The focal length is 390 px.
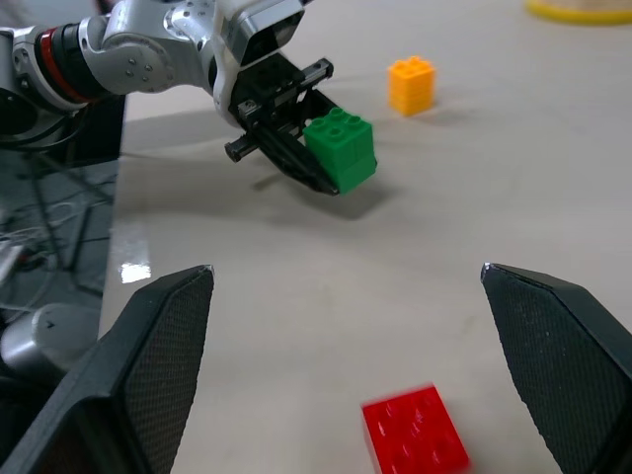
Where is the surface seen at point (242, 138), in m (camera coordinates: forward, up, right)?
(0.286, 0.072, -0.049)

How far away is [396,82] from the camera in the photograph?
1.129 feet

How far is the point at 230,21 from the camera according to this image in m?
0.224

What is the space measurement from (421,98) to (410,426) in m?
0.285

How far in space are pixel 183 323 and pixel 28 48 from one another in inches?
12.87

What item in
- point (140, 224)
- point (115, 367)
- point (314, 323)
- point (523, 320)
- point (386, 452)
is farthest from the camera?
point (140, 224)

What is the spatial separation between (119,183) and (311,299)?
0.231 meters

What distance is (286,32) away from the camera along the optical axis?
0.253 meters

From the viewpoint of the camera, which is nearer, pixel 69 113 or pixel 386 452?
pixel 386 452

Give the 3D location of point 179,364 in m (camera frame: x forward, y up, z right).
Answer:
(0.076, -0.025, -0.025)

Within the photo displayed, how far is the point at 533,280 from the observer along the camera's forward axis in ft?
0.268

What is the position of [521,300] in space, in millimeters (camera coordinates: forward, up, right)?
(85, -14, 46)

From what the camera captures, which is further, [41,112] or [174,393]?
[41,112]

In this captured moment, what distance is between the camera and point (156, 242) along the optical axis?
299 millimetres

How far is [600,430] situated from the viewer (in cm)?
6.3

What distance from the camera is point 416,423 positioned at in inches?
5.82

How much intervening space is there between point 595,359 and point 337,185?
212mm

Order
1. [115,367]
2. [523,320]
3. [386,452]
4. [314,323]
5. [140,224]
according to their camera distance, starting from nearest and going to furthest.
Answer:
[115,367] < [523,320] < [386,452] < [314,323] < [140,224]

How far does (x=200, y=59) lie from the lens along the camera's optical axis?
275mm

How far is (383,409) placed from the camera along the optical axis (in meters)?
0.155

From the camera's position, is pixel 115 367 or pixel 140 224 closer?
pixel 115 367

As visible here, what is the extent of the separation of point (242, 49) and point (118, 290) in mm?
182
